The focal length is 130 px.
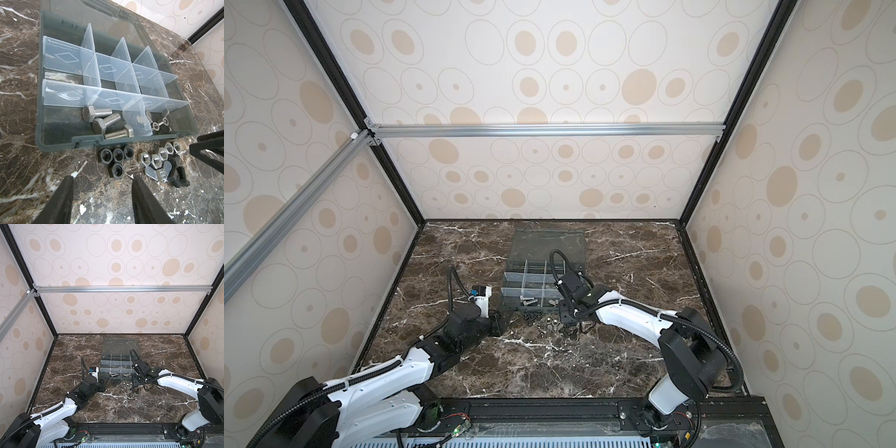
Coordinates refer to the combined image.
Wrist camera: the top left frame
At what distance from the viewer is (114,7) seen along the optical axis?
39.8 cm

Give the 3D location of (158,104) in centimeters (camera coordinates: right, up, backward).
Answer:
(9.1, 1.5, -26.1)

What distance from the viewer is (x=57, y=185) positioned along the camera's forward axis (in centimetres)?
15.2

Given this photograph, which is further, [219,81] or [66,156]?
[219,81]

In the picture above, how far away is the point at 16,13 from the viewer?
216 mm

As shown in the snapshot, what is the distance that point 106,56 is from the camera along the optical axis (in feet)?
0.672

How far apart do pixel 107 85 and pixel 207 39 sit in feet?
2.376

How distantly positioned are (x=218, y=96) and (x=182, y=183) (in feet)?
1.618

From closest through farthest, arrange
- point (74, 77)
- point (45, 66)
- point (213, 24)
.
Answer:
point (45, 66), point (74, 77), point (213, 24)

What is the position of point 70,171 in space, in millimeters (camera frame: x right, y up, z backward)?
(-57, -75, -165)

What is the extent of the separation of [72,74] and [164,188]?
256mm

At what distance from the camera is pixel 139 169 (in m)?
0.223

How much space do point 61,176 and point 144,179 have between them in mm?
139

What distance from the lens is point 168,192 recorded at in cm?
23.6

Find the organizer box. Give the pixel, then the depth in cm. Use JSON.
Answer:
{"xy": [89, 142], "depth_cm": 14.6}

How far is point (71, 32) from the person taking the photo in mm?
224

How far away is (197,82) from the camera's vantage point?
0.517 metres

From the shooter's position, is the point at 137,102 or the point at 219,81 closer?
the point at 137,102
